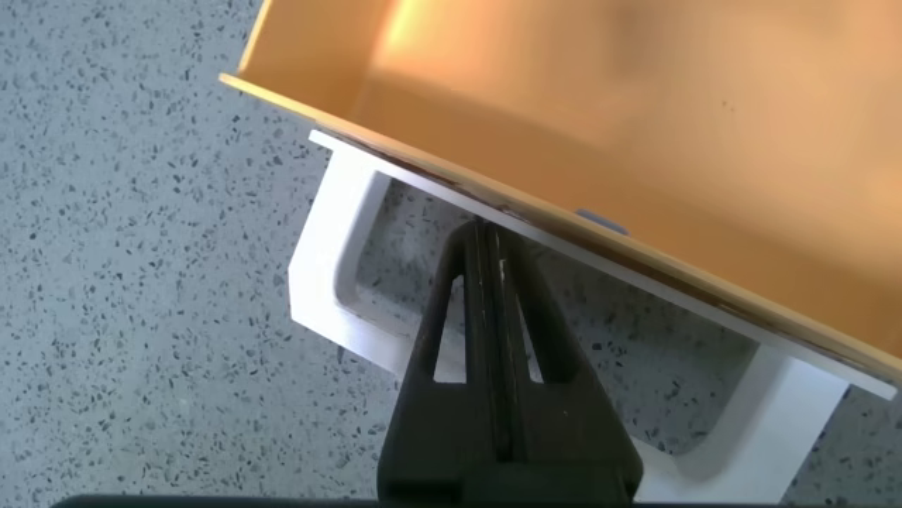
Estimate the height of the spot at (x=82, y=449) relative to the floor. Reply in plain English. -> The spot at (x=82, y=449) is 0.0 cm above the floor.
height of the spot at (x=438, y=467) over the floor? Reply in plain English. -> Relative to the floor, the height of the spot at (x=438, y=467) is 7.8 cm.
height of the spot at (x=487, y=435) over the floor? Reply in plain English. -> The spot at (x=487, y=435) is 7.1 cm above the floor.
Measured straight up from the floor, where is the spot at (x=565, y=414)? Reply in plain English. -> Relative to the floor, the height of the spot at (x=565, y=414) is 6.4 cm.
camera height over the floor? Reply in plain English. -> The lens's height over the floor is 16.6 cm.
